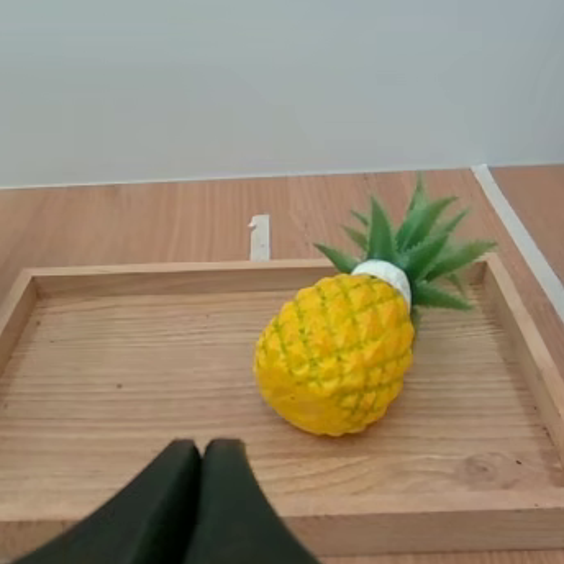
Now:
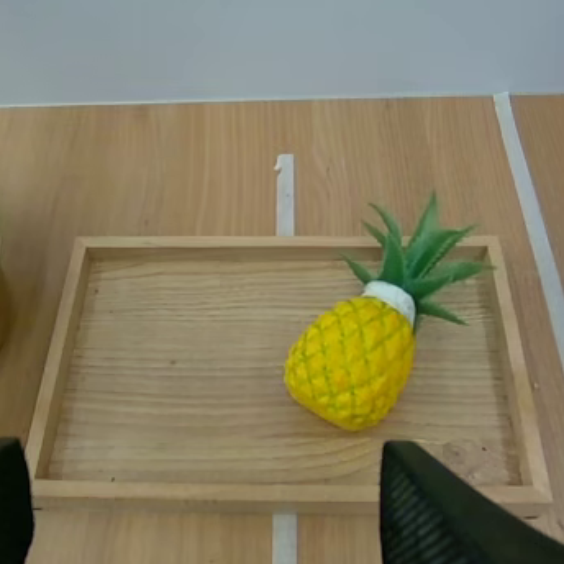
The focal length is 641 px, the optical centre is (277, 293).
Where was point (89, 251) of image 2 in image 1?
[35, 282]
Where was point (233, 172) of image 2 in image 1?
[205, 230]
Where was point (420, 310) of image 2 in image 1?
[417, 296]
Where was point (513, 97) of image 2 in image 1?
[492, 168]
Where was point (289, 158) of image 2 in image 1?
[264, 217]
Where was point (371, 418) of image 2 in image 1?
[365, 402]
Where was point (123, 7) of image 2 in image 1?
[99, 74]
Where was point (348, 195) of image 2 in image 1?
[328, 244]
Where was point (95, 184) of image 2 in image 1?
[55, 243]
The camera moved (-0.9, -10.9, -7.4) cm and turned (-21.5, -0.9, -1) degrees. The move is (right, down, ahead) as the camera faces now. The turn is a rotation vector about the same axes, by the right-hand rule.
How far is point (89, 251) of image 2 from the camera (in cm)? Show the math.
Same point in image 1: (35, 282)
Lens distortion: small
Without the rotation = (35, 282) rotated by (21.5, 0.9, 1) degrees = (29, 24)
Disparity in y = 24 − 251 = -227 px
Pixels from centre = 24 − 293 = -269 px
Depth = (focal length × move down − pixels from centre × move ahead) ÷ disparity = (641 × (-10.9) − (-269) × (-7.4)) ÷ (-227) = (-6986.9 − 1990.6) ÷ (-227) = -8977.5 ÷ (-227) = 39.5 cm
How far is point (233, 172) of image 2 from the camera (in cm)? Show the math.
Same point in image 1: (205, 230)
Lens distortion: small
Without the rotation = (205, 230) rotated by (21.5, 0.9, 1) degrees = (211, -36)
Disparity in y = -36 − 172 = -208 px
Pixels from centre = -36 − 293 = -329 px
Depth = (focal length × move down − pixels from centre × move ahead) ÷ disparity = (641 × (-10.9) − (-329) × (-7.4)) ÷ (-208) = (-6986.9 − 2434.6) ÷ (-208) = -9421.5 ÷ (-208) = 45.3 cm
